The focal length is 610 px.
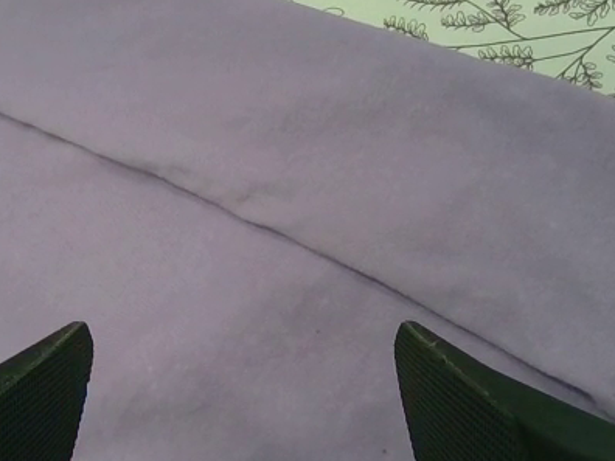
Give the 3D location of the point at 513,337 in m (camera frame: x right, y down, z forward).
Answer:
(0.064, 0.033, 0.195)

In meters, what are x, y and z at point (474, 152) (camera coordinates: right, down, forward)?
(0.055, -0.026, 0.212)

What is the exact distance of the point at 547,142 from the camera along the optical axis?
0.206m

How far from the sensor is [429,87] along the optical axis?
0.222m

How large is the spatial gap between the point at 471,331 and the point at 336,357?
0.045 meters

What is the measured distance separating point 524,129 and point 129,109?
0.157 meters

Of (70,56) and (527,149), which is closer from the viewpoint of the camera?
(527,149)

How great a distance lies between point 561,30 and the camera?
0.217m

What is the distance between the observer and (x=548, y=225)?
0.655 ft

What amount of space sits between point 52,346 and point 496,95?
165 mm

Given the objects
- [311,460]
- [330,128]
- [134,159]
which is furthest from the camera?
[134,159]

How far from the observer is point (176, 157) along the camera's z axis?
246 mm

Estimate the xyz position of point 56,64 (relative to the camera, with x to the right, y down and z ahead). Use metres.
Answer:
(-0.117, -0.078, 0.277)

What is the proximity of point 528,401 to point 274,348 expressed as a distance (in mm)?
131

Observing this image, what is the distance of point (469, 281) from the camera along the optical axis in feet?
0.663

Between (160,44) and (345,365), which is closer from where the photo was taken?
(345,365)

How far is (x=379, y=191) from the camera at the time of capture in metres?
0.218

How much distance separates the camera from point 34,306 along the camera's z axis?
254mm

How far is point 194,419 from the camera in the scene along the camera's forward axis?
221 millimetres

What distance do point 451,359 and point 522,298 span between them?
88 mm

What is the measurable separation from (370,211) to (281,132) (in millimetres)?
48

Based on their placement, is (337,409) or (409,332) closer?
(409,332)

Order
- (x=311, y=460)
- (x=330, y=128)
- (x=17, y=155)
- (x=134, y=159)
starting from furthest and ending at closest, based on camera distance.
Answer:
(x=17, y=155) > (x=134, y=159) > (x=330, y=128) > (x=311, y=460)
